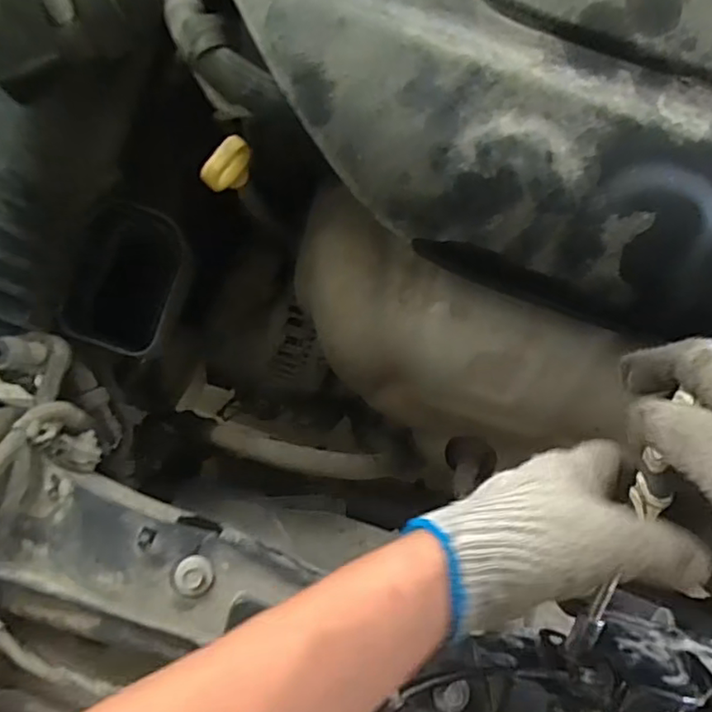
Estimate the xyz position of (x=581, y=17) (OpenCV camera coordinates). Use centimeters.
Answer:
(11.9, -17.9, 32.0)

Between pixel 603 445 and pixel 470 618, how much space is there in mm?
135

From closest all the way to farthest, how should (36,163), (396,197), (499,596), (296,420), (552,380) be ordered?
1. (499,596)
2. (396,197)
3. (36,163)
4. (552,380)
5. (296,420)

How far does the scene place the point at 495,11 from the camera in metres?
0.324

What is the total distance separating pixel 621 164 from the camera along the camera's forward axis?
1.061 feet

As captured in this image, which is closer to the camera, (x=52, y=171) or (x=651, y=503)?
(x=651, y=503)

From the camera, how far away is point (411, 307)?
0.452 m

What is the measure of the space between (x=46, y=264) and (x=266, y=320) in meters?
0.203

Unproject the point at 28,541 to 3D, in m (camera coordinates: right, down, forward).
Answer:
(-0.182, 0.103, 0.337)

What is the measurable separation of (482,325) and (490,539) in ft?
0.681

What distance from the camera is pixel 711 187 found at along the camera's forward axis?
320 mm

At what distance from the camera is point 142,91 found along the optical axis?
45.0 cm

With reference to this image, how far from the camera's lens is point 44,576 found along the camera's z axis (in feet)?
1.068

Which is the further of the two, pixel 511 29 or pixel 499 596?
pixel 511 29

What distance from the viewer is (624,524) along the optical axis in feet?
0.904

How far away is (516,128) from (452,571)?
225 mm

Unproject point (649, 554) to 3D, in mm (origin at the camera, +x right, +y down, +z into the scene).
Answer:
(132, 89, 273)

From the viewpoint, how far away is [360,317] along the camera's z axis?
45.9 centimetres

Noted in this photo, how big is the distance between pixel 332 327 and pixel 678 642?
30.4 centimetres

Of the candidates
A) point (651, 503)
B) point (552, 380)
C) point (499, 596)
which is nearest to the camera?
point (499, 596)

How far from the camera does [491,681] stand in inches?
12.57

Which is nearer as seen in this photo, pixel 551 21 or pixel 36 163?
pixel 551 21

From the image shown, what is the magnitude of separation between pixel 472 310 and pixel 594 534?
0.207 m
